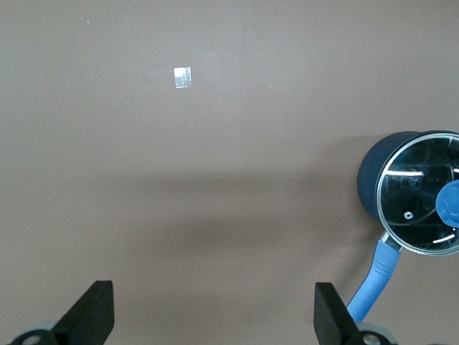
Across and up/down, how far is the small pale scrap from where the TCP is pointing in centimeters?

Left: 7.2 cm, then up: 16.0 cm

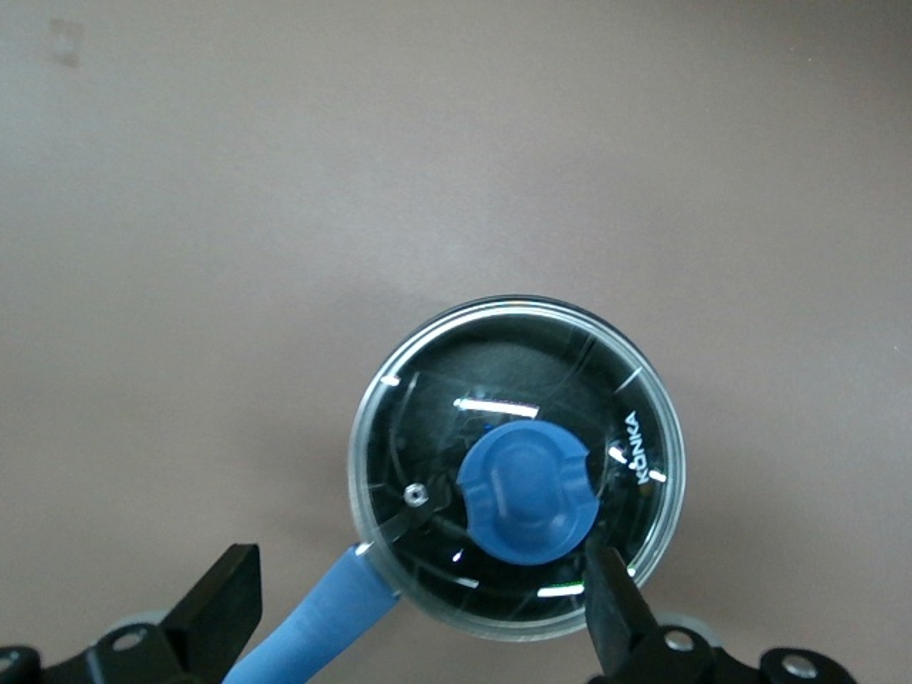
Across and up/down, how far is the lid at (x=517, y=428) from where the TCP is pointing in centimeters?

Right: 3.4 cm, then up: 2.2 cm

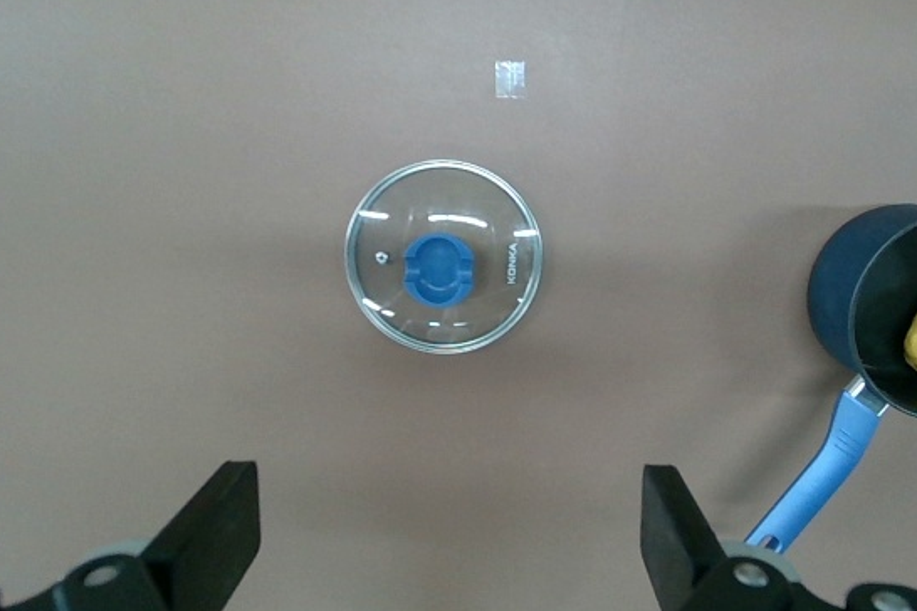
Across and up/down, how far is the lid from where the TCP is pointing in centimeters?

Left: 3.1 cm, then up: 2.4 cm

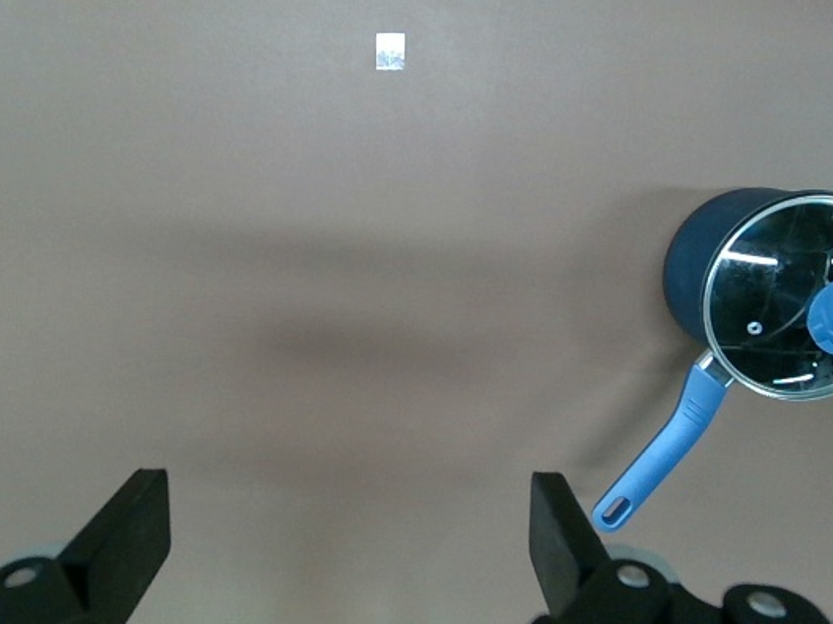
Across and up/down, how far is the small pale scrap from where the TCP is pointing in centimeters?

Right: 1.0 cm, then up: 20.7 cm

